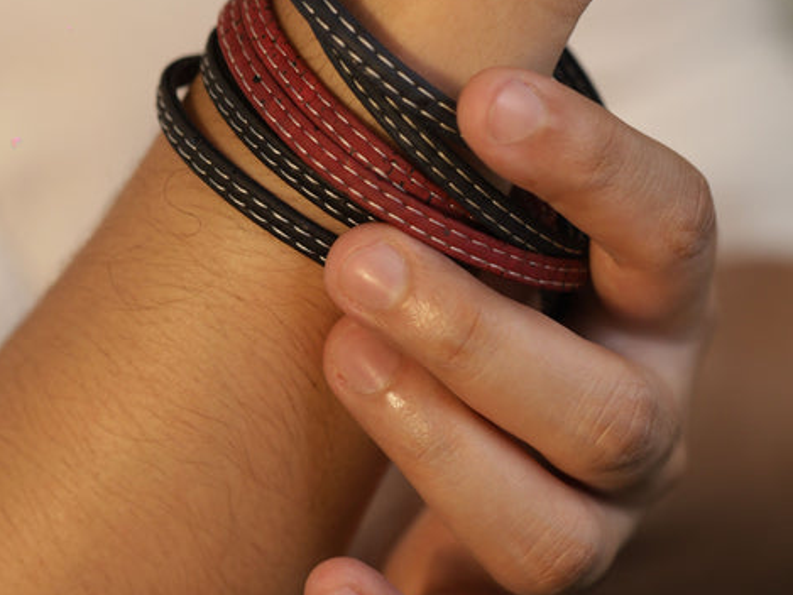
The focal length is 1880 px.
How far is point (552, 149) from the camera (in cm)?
25.1
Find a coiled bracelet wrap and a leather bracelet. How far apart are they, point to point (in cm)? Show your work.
Coiled bracelet wrap: at (344, 139), depth ≈ 26.4 cm
Leather bracelet: at (345, 147), depth ≈ 26.4 cm
Difference across the image ≈ 0.1 cm
Depth difference = 26.4 − 26.4 = 0.0 cm
Total distance = √(difference across the image² + depth difference²) = √(0.1² + 0.0²) = 0.1 cm
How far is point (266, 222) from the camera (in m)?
0.27
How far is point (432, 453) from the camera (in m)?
0.27
